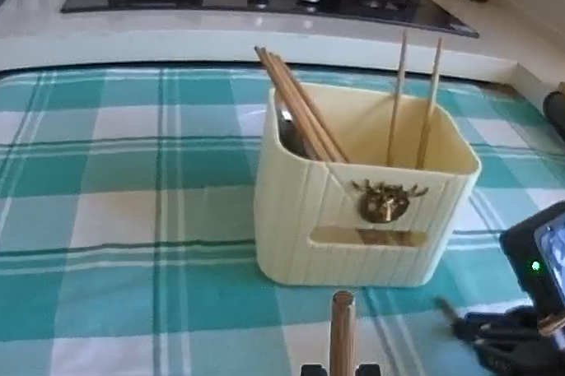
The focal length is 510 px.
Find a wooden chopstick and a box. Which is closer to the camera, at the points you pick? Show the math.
Wooden chopstick: at (391, 124), depth ≈ 45.3 cm
Box: at (364, 221), depth ≈ 38.3 cm
Compare the depths: 38.3 < 45.3
Closer: box
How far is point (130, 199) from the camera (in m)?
0.459
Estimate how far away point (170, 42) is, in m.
0.646
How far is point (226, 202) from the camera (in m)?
0.485
